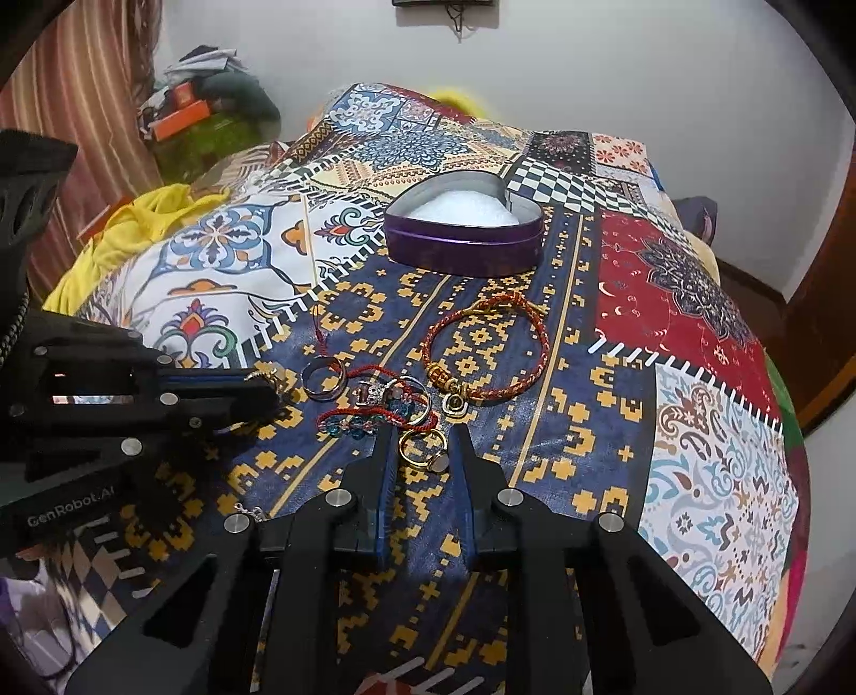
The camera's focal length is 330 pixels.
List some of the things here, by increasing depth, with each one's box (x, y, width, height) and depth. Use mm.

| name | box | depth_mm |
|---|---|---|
| silver ring | [301, 356, 46, 46] | 156 |
| yellow cloth | [428, 88, 59, 30] | 1075 |

